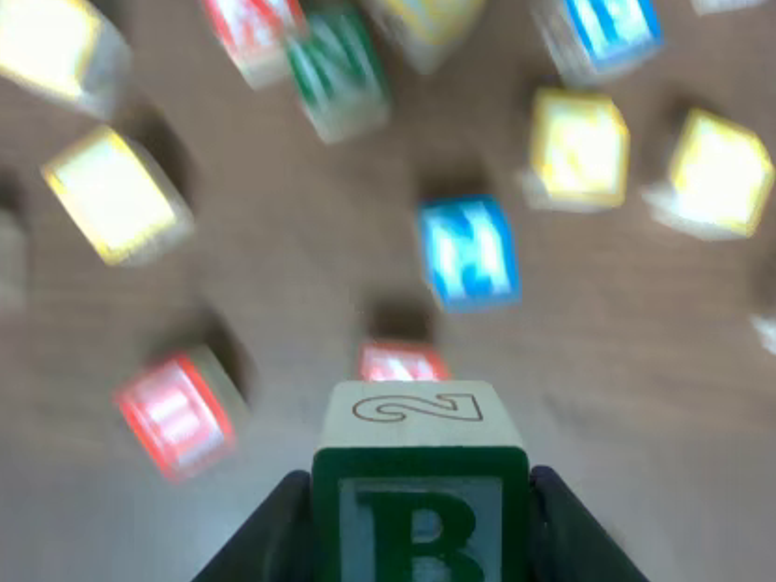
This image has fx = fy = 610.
Verify: width of the red-lettered cube near (x=185, y=411) > 0.6 inches? (yes/no)

yes

What is the distance between the camera and the red-lettered cube near (x=185, y=411)?

8.5 inches

Depth estimate for the yellow cube near (x=43, y=36), please.

8.1 inches

